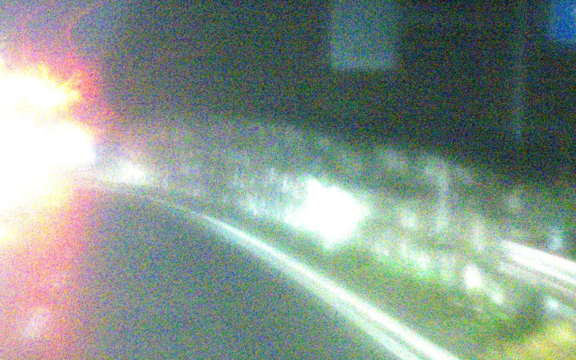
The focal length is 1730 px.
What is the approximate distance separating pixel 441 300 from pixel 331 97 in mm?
37323

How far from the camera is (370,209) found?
2546 centimetres

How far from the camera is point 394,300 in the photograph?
55.8ft

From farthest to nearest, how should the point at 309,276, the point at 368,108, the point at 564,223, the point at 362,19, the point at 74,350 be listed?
1. the point at 368,108
2. the point at 362,19
3. the point at 309,276
4. the point at 564,223
5. the point at 74,350

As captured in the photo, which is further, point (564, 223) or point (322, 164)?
point (322, 164)

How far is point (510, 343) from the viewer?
12.0 meters

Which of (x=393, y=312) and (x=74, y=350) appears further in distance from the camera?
(x=393, y=312)

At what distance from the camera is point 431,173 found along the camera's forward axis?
70.5 feet

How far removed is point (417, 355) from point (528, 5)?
2.77 m

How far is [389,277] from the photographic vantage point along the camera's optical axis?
1929cm

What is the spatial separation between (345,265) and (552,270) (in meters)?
8.62

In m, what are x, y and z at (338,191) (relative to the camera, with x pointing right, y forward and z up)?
(0.73, 25.36, -0.17)

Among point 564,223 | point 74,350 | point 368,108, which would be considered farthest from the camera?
point 368,108

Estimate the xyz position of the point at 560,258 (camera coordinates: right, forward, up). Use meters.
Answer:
(2.08, 13.29, -0.59)

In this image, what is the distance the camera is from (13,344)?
44.6 ft

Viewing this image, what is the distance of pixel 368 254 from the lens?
76.0ft

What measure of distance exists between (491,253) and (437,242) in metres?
3.17

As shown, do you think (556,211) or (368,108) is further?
(368,108)

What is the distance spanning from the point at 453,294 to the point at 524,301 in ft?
6.06

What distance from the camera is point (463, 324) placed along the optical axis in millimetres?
14064

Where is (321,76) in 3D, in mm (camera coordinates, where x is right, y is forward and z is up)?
(1061, 55381, 3298)

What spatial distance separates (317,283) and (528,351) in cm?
961

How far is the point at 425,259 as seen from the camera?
20731 mm
